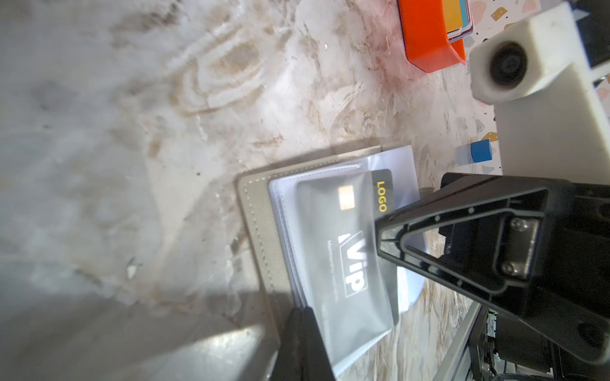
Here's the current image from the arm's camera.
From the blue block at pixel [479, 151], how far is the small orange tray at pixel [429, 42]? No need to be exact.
Estimated: 332 millimetres.
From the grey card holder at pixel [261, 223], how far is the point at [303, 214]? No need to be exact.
Estimated: 19 millimetres.
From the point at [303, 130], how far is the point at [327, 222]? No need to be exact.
Estimated: 51 millimetres.
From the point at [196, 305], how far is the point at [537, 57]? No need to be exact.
Estimated: 174 millimetres.
